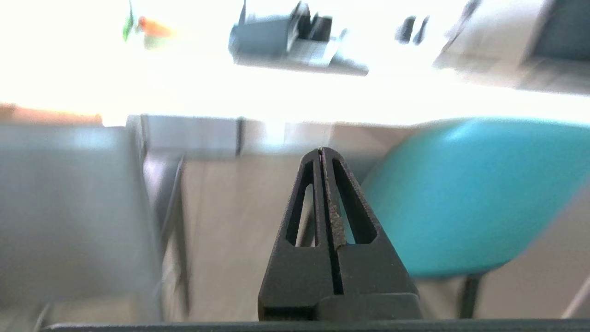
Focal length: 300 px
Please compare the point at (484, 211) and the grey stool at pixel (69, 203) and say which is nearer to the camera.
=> The grey stool at pixel (69, 203).
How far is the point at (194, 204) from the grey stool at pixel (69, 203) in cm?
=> 131.5 centimeters.
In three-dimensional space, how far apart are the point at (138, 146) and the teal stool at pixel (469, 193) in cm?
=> 44.0 centimeters.
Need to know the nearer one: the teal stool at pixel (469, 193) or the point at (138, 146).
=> The point at (138, 146).
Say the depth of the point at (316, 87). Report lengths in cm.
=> 35.8 centimeters.
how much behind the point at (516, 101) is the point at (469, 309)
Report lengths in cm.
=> 26.9 centimeters.
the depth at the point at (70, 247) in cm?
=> 37.3 centimeters.
